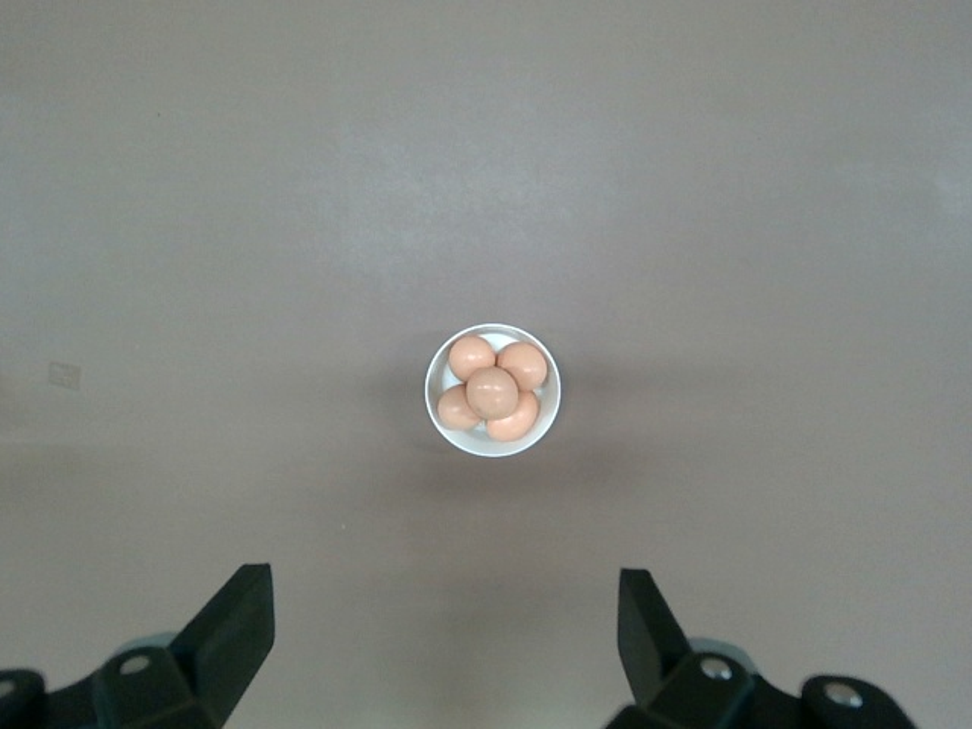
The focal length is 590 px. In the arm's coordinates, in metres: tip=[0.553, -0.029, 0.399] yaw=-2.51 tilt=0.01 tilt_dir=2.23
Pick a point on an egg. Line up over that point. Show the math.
Egg: at (491, 388)
Going straight down, the gripper lands at: (473, 385)
Error right in the image ≈ 0.015 m
Error up in the image ≈ -0.001 m
Image right, in the arm's axes = (cos(yaw), sin(yaw)) = (cos(-2.51), sin(-2.51)) = (-0.807, -0.590)
Image up, in the arm's axes = (-sin(yaw), cos(yaw)) = (0.590, -0.807)
Move = error right × image right + error up × image up = 0.015 × (-0.807, -0.590) + (-0.001) × (0.590, -0.807) = (-0.013, -0.008) m
Target = tip + move = (0.553, -0.029) + (-0.013, -0.008) = (0.540, -0.037) m
Distance to move = √((-0.013)² + (-0.008)²) = 0.015 m
Lined up before the move (within 0.02 m)? 0.015 < 0.02, so yes
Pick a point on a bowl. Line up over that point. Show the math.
Bowl: at (474, 441)
Going straight down, the gripper lands at: (473, 385)
Error right in the image ≈ 0.000 m
Error up in the image ≈ -0.056 m
Image right, in the arm's axes = (cos(yaw), sin(yaw)) = (cos(-2.51), sin(-2.51)) = (-0.807, -0.590)
Image up, in the arm's axes = (-sin(yaw), cos(yaw)) = (0.590, -0.807)
Move = error right × image right + error up × image up = 0.000 × (-0.807, -0.590) + (-0.056) × (0.590, -0.807) = (-0.033, 0.045) m
Target = tip + move = (0.553, -0.029) + (-0.033, 0.045) = (0.520, 0.016) m
Distance to move = √((-0.033)² + 0.045²) = 0.056 m
Lined up before the move (within 0.02 m)? 0.056 ≥ 0.02, so no
